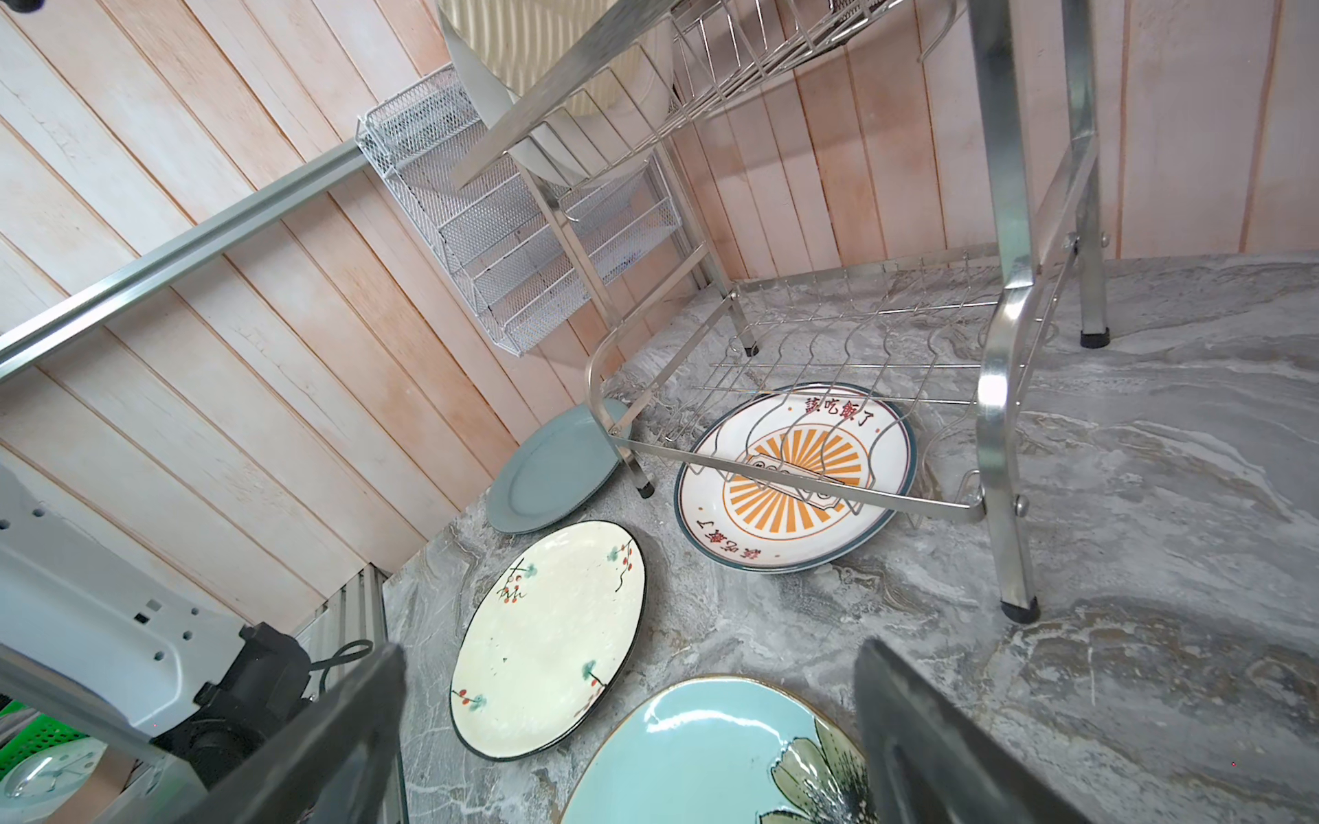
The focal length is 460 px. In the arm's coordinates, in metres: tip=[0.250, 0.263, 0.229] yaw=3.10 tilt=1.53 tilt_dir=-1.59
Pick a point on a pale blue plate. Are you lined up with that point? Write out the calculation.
Pale blue plate: pixel (721, 753)
Spot straight below the gripper: below the picture
Error right in the picture: about -0.057 m
Error up in the picture: about 0.087 m
Picture right, in the arm's axes = (cos(yaw), sin(yaw)) = (cos(3.10), sin(3.10)) = (-0.999, 0.042)
Picture up, in the arm's axes = (-sin(yaw), cos(yaw)) = (-0.042, -0.999)
Move = error right * picture right + error up * picture up = -0.057 * (-0.999, 0.042) + 0.087 * (-0.042, -0.999) = (0.053, -0.089) m
Target = tip + move = (0.250, 0.263) + (0.053, -0.089) = (0.303, 0.174) m
Length of the move = sqrt(0.053^2 + (-0.089)^2) = 0.104 m
Lined up (within 0.02 m)? 0.104 >= 0.02, so no
